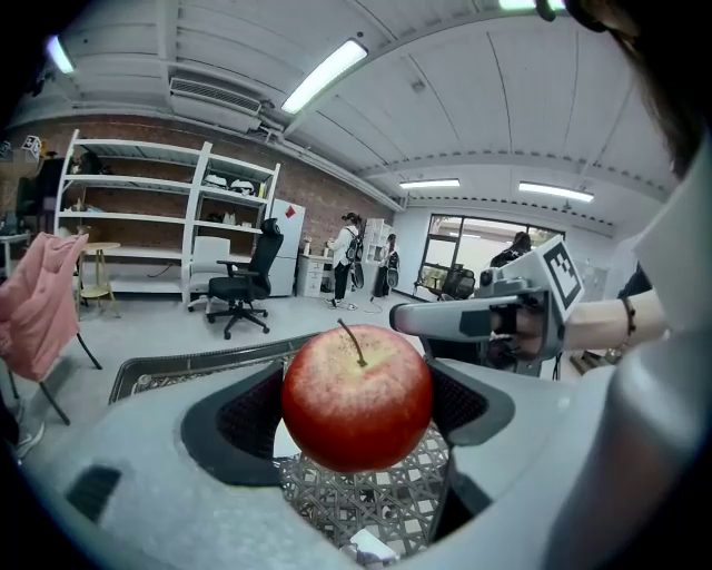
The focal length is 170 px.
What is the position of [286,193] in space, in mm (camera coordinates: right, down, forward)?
(-1305, -1647, 2797)

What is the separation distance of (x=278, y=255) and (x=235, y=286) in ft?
3.81

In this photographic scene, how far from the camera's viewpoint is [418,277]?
16.260ft

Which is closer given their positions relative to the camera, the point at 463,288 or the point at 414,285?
the point at 463,288

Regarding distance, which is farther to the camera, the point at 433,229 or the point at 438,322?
the point at 433,229

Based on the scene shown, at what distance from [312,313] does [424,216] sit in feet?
14.39

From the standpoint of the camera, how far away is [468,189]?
10.427 feet

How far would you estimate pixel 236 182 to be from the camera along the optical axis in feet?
5.87

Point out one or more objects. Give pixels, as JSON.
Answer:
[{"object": "red apple", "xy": [356, 395]}]

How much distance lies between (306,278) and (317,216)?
56.32 inches

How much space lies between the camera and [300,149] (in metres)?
2.35

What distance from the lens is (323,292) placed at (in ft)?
11.67

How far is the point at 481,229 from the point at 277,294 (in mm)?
5058

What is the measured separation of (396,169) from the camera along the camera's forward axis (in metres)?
2.93

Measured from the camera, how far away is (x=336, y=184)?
3.51 m

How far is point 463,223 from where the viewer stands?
4.09 metres

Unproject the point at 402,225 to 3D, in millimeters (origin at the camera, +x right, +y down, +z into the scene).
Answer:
(1501, -1821, 5227)
